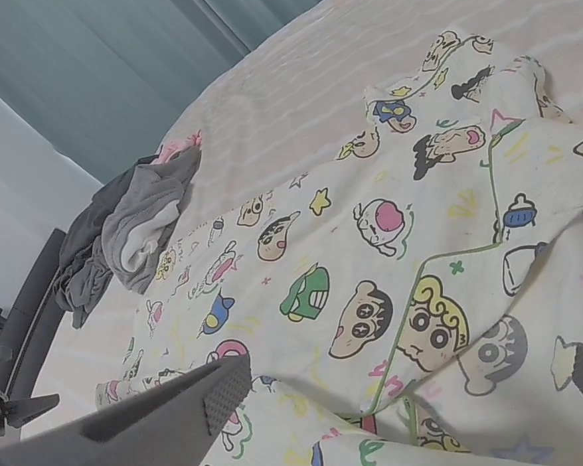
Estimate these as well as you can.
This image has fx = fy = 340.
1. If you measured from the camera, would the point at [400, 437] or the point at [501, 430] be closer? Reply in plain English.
The point at [501, 430] is closer.
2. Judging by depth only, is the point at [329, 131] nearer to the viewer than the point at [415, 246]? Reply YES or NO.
NO
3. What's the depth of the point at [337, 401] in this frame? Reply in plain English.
I'd say 7.5 inches.
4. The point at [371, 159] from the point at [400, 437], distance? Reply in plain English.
Best guess: 8.0 inches.
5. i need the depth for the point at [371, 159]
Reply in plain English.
Its depth is about 10.8 inches.
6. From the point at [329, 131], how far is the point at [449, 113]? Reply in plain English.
~6.6 inches
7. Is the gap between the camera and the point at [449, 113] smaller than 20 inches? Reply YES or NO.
YES
